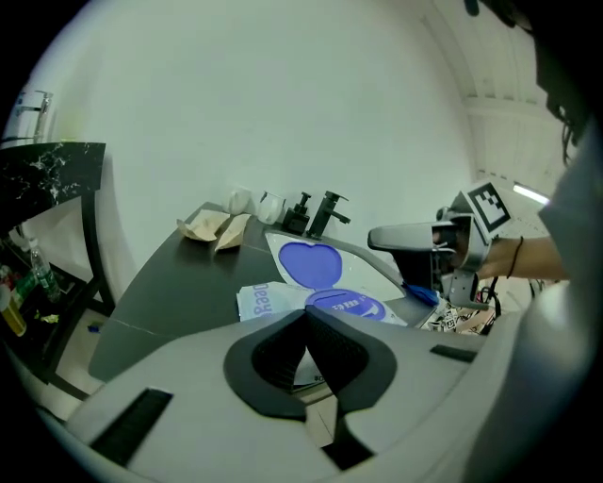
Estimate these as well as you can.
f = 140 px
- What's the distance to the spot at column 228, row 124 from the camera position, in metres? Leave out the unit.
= 0.314
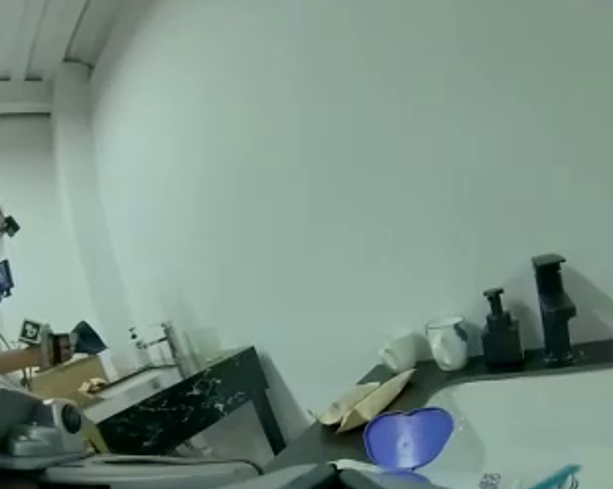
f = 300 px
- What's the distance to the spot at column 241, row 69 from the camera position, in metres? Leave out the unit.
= 0.855
